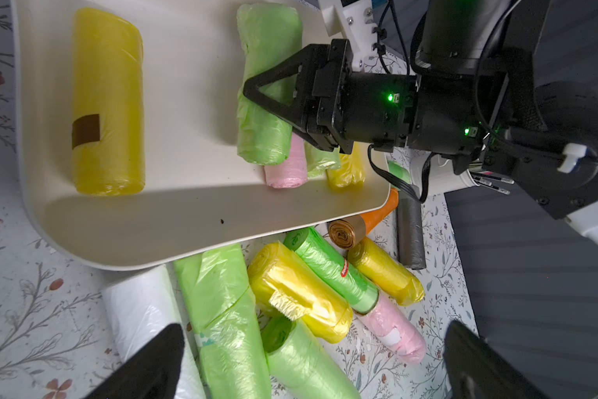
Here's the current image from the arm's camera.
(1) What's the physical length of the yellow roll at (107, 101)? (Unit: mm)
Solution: I'd say 133 mm.
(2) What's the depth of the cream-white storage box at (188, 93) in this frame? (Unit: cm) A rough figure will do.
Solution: The cream-white storage box at (188, 93) sits about 28 cm away.
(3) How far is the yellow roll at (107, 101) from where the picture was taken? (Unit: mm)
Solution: Looks like 191 mm.
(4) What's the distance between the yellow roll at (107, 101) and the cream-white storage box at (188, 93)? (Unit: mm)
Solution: Roughly 96 mm.
